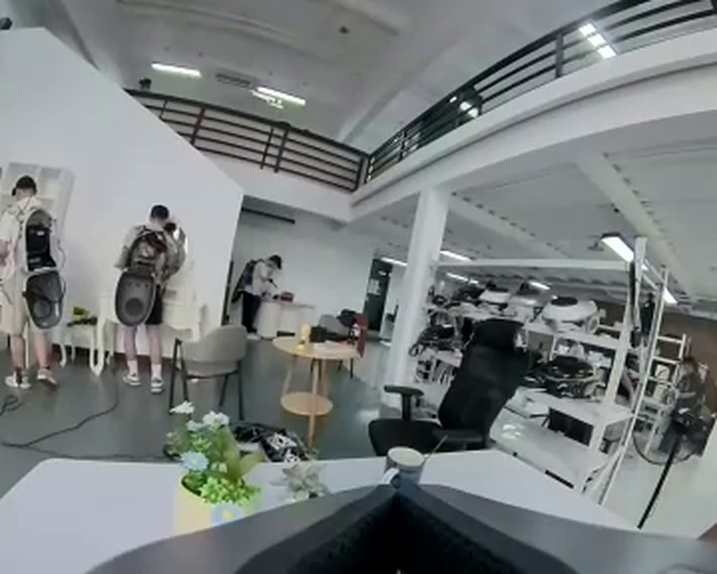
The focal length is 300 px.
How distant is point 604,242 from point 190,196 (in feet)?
14.38

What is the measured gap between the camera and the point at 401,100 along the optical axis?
6.07 m

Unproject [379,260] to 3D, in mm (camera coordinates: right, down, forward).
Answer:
(429, -570, 6324)

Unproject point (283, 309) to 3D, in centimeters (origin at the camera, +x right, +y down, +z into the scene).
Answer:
(-142.8, 41.7, 572.4)

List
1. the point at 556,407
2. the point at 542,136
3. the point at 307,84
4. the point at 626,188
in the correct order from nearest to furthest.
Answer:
1. the point at 556,407
2. the point at 542,136
3. the point at 626,188
4. the point at 307,84

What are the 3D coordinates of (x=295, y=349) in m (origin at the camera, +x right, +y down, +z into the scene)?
(-0.401, 0.388, 1.865)

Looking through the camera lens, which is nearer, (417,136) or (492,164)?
(492,164)

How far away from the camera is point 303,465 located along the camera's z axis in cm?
47.6

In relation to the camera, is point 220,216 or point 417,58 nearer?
point 220,216

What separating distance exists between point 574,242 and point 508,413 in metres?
3.18

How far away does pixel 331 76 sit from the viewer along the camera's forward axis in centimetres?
621.7

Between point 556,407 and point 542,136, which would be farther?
point 542,136

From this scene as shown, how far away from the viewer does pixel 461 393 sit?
1.53 meters

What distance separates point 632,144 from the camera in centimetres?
135.0

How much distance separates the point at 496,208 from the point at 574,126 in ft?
7.25

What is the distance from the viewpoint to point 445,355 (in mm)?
2495

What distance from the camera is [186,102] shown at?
13.690 feet

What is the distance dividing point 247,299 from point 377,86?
15.858ft

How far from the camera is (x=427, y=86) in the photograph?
5.46 m

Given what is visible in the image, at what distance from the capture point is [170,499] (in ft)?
1.29

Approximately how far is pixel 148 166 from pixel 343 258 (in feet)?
12.91

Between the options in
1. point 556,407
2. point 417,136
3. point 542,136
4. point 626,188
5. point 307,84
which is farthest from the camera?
point 307,84

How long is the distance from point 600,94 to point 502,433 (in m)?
2.36
